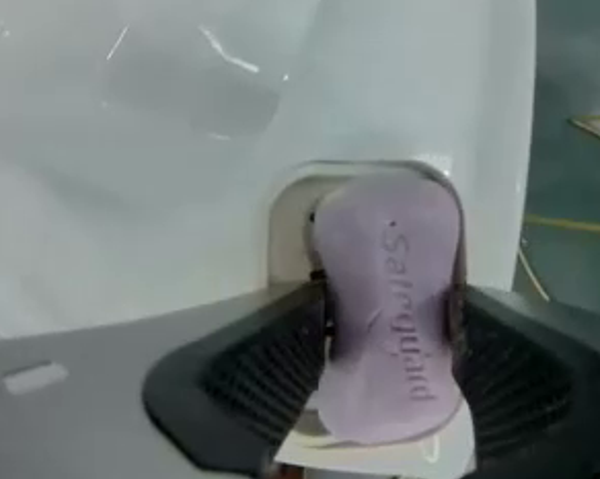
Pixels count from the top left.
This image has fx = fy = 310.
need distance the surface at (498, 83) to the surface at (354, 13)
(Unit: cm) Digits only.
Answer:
8
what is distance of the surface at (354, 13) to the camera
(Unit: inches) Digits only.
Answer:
5
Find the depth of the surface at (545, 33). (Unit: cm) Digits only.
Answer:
50
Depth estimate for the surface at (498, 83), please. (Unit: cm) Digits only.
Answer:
11
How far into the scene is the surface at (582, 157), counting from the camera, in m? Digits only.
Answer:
0.53
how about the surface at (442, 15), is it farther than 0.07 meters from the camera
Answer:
yes
